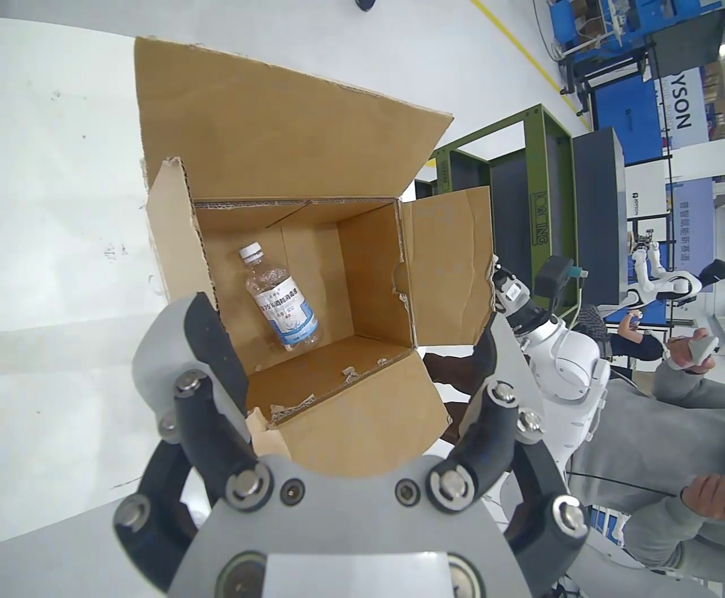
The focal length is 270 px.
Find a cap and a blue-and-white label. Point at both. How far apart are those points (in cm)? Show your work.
Cap: pixel (255, 248), depth ≈ 34.0 cm
Blue-and-white label: pixel (285, 308), depth ≈ 34.0 cm
Gap in the image plane ≈ 8.5 cm
Depth gap = 34.0 − 34.0 = 0.0 cm
Distance = √(gap in the image plane² + depth gap²) = √(8.5² + 0.0²) = 8.5 cm
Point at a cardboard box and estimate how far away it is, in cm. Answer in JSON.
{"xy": [301, 165], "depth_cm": 25.6}
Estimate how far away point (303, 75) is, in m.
0.183
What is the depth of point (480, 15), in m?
2.086
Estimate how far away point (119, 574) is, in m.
0.318
